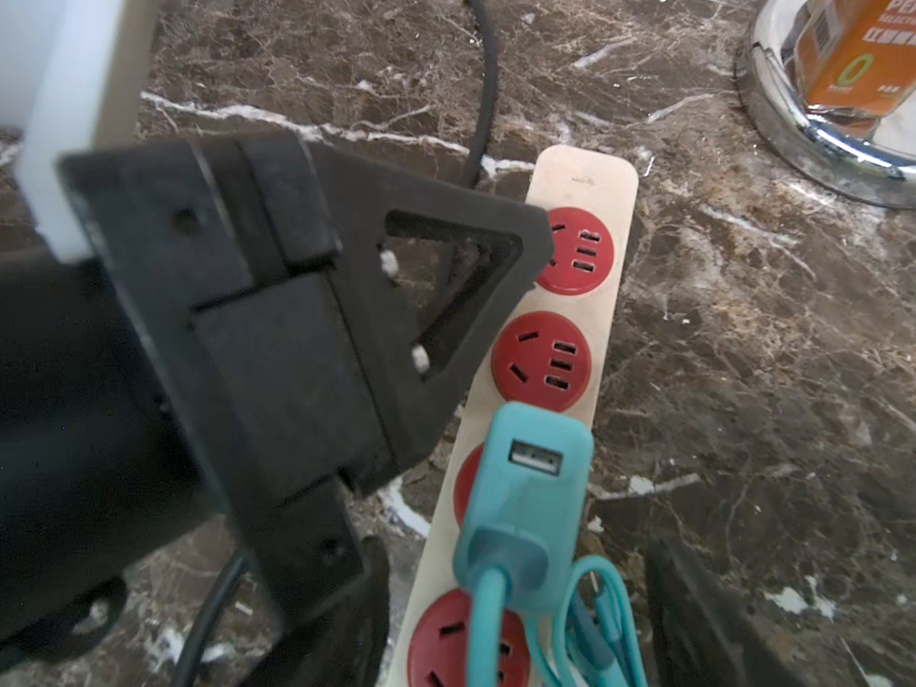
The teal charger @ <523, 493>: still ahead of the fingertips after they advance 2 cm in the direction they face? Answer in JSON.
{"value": false}
